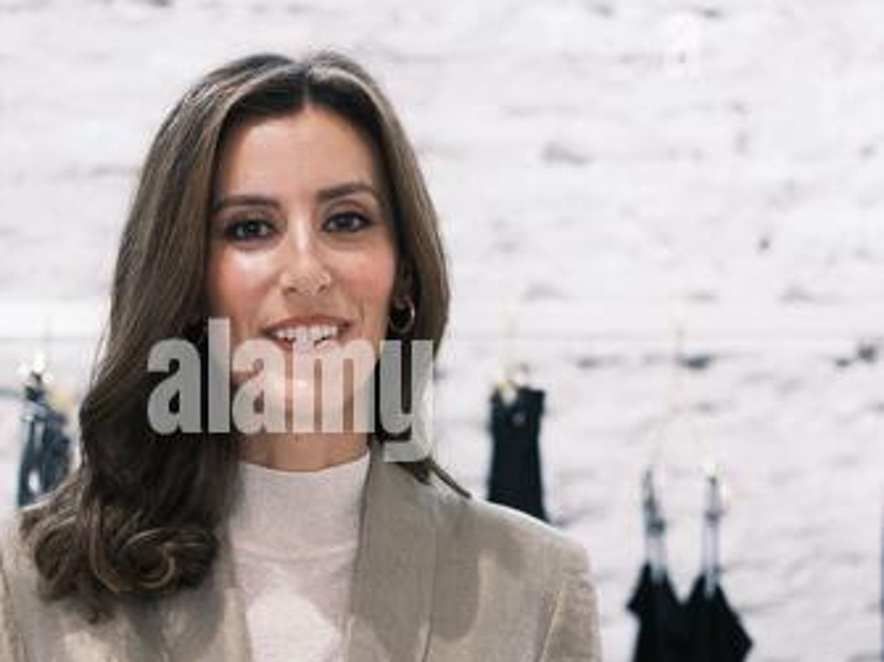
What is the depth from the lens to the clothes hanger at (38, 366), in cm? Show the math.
Edges: (58, 309), (70, 421)
Actual size across the line of sight ≈ 14.4 cm
Apparent size = √((70 - 58)² + (421 - 309)²) = 113 px
Focal length ≈ 1450 px
Depth = focal length · actual size / apparent size = 1450 · 14.4 / 113 = 184.8 cm
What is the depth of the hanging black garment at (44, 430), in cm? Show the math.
Edges: (37, 370), (27, 506)
Actual size across the line of sight ≈ 17.4 cm
Apparent size = √((37 - 27)² + (506 - 370)²) = 136 px
Depth = focal length · actual size / apparent size = 1450 · 17.4 / 136 = 185.5 cm
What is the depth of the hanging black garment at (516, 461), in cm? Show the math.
Edges: (518, 385), (519, 511)
Actual size across the line of sight ≈ 16.7 cm
Apparent size = √((519 - 518)² + (511 - 385)²) = 126 px
Depth = focal length · actual size / apparent size = 1450 · 16.7 / 126 = 192.2 cm
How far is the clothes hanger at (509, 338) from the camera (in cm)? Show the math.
Edges: (516, 301), (507, 402)
Actual size across the line of sight ≈ 13.4 cm
Apparent size = √((516 - 507)² + (402 - 301)²) = 101 px
Depth = focal length · actual size / apparent size = 1450 · 13.4 / 101 = 192.4 cm
